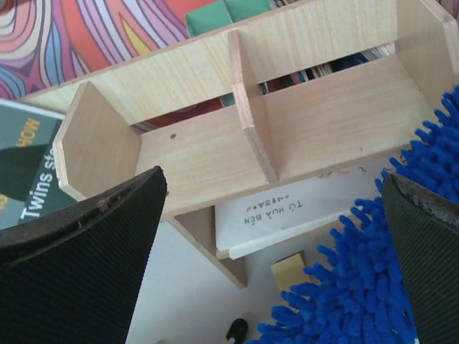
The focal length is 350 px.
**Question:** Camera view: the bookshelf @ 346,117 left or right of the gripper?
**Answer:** right

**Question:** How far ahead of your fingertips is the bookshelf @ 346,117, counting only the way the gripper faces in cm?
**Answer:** about 19.3cm

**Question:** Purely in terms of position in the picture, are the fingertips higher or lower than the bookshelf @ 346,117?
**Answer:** lower

